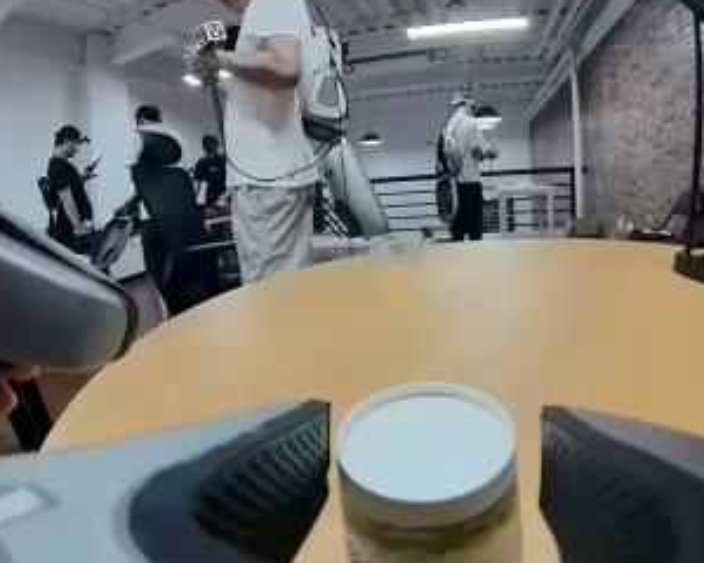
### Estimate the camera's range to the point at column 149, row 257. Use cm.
159.8 cm.

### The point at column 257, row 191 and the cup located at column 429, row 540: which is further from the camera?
The point at column 257, row 191.

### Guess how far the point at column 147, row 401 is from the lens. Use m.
0.308 m.

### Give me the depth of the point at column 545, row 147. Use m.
3.934 m.

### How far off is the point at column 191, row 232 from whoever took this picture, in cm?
162.2 cm.

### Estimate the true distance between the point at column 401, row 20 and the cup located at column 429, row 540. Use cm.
483.3 cm.

